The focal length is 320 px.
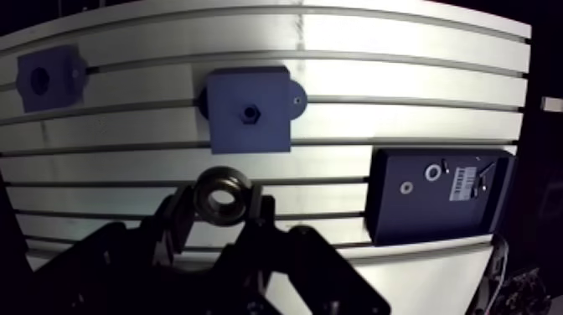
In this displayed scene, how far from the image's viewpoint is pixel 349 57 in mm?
339

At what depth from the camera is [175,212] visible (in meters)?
0.145

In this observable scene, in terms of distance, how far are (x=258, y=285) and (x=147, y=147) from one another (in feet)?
1.023

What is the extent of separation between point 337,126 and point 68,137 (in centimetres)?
34.3

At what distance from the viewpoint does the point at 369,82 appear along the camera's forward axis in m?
0.344

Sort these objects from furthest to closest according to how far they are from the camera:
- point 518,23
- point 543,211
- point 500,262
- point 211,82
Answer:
point 543,211
point 500,262
point 518,23
point 211,82

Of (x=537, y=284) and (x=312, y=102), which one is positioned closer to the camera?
(x=312, y=102)

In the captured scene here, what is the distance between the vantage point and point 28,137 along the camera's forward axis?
13.84 inches

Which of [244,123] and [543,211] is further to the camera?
[543,211]

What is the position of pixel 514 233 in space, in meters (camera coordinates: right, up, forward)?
(1.520, -0.431, 1.618)

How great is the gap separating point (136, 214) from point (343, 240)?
28.3 centimetres

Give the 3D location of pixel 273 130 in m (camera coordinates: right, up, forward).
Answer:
(-0.004, 0.032, 0.290)

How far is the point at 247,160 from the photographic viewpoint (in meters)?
0.376

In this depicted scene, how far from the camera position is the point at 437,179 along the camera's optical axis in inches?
15.22

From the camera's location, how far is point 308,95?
353 millimetres

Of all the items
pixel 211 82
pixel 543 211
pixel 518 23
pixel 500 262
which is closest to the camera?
pixel 211 82

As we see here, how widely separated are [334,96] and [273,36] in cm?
9.6

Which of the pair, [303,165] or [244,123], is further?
[303,165]

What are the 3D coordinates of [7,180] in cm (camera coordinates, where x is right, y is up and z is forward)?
(-43.1, -2.3, 37.5)

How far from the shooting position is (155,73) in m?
0.333

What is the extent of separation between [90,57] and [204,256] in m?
0.303

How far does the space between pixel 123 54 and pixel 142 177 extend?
0.505 feet

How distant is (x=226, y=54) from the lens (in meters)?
0.335
